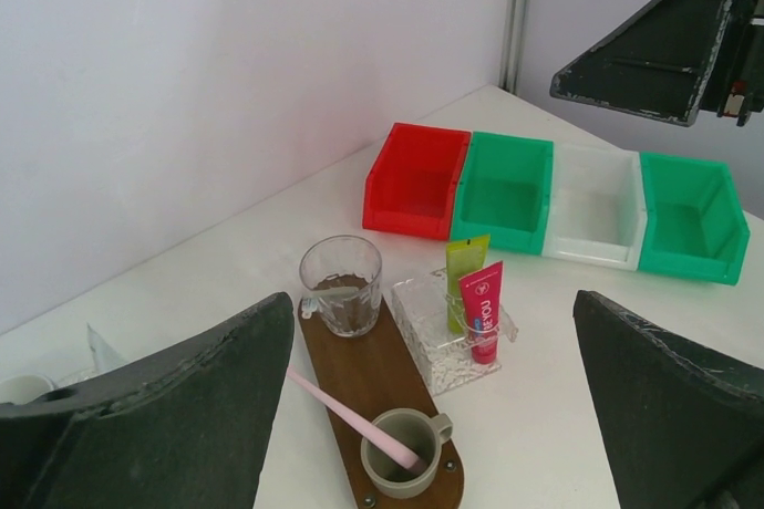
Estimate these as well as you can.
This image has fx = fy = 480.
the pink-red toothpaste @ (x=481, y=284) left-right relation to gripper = right
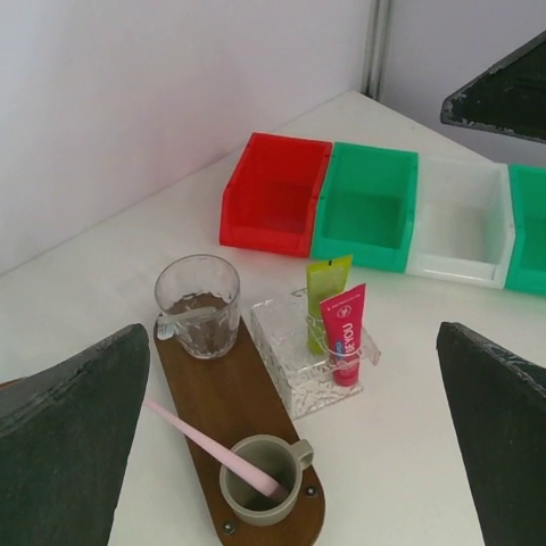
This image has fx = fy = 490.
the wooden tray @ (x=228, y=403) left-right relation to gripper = left
